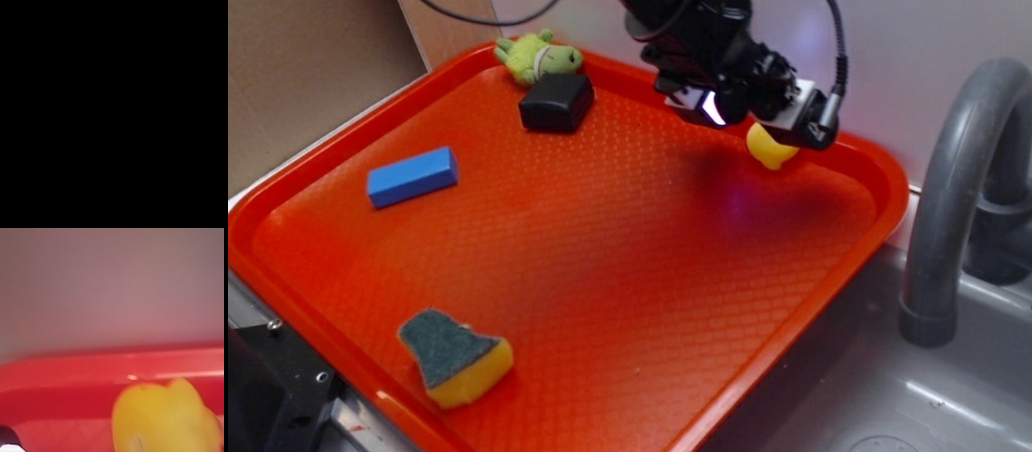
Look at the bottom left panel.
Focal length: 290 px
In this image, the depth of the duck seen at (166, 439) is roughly 3.0 inches.
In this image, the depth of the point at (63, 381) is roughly 4.1 inches.
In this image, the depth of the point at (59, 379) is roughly 4.1 inches.
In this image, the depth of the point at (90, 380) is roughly 4.0 inches.
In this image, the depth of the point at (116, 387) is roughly 3.8 inches.
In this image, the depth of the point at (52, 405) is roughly 4.2 inches.
